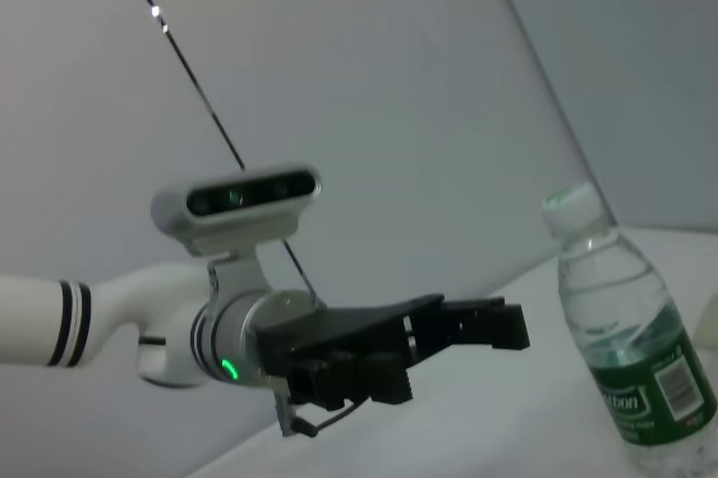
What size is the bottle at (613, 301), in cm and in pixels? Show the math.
Real size ~ 17.8 cm
Opposite edges: (561, 192), (698, 476)
Size in the image = sqrt((698 - 561)**2 + (476 - 192)**2) = 315 px
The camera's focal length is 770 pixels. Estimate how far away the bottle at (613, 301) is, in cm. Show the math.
Depth = focal length * real size / size in the image = 770 * 17.8 / 315 = 43.5 cm
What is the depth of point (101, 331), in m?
0.48
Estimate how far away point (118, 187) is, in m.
0.79
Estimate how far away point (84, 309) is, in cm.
47.9
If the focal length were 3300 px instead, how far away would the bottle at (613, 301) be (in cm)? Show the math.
Depth = focal length * real size / size in the image = 3300 * 17.8 / 315 = 186.5 cm
